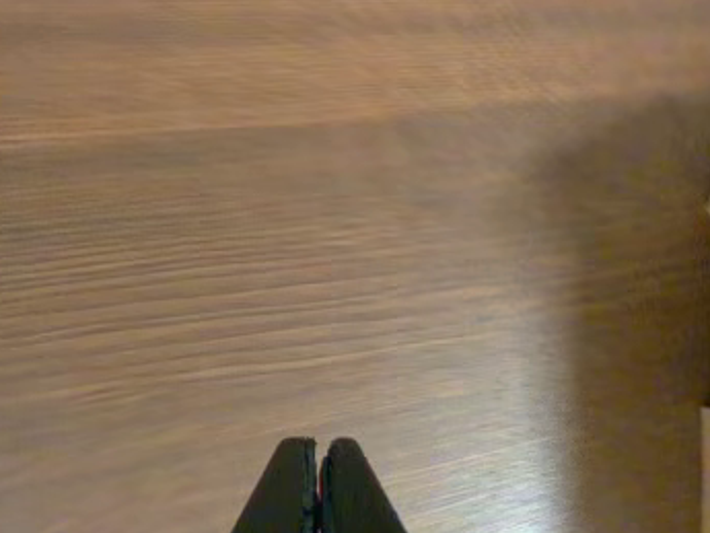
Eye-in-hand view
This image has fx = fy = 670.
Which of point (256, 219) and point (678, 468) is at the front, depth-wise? Point (256, 219).
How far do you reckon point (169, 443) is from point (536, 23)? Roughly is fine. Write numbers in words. Two hundred fifty-three millimetres.
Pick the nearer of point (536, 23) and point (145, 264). Point (145, 264).
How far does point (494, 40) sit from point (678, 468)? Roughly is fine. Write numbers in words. Two hundred twenty-eight millimetres.
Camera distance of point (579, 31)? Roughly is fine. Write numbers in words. Three hundred twenty-seven millimetres.
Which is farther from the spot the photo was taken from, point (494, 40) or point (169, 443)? Point (494, 40).
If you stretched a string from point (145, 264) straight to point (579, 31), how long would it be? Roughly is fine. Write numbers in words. Two hundred thirty-four millimetres.
